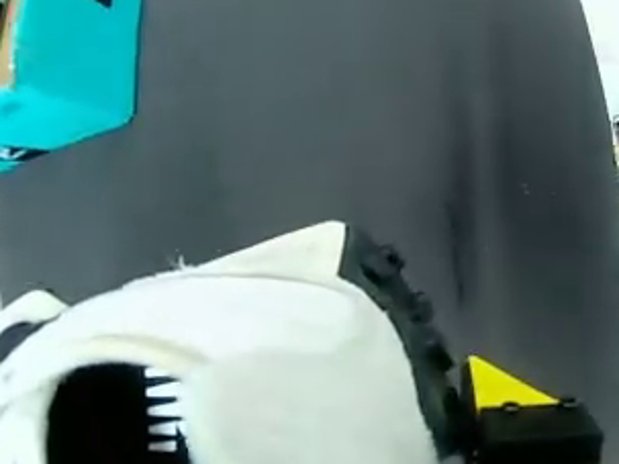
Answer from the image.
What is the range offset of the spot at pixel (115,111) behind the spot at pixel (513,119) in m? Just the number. 0.059
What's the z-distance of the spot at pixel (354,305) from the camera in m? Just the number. 0.098
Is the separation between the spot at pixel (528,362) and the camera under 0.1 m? no
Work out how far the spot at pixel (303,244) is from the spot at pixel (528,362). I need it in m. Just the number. 0.262
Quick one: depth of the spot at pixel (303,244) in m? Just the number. 0.133
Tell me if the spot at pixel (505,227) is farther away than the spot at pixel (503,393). yes
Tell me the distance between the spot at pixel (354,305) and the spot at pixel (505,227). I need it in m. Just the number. 0.244
